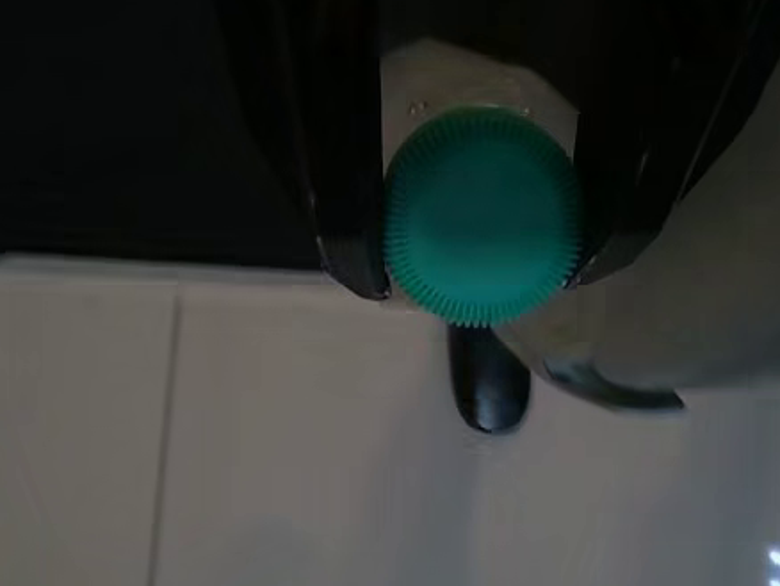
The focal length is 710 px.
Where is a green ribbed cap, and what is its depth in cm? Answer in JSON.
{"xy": [483, 196], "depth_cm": 9.0}
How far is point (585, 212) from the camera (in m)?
0.091
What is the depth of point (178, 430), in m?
0.583
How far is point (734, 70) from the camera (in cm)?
6.8
